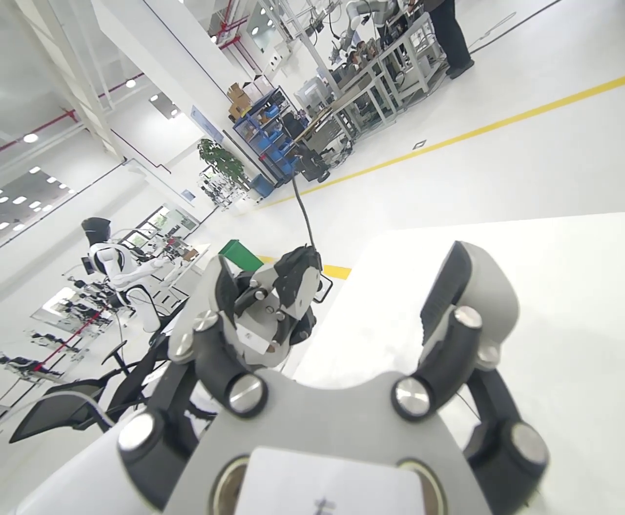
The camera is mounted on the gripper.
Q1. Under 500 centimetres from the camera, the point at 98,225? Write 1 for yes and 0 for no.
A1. 1

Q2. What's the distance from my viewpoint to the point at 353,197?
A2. 249.7 centimetres

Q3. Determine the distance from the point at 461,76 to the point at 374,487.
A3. 398.5 centimetres

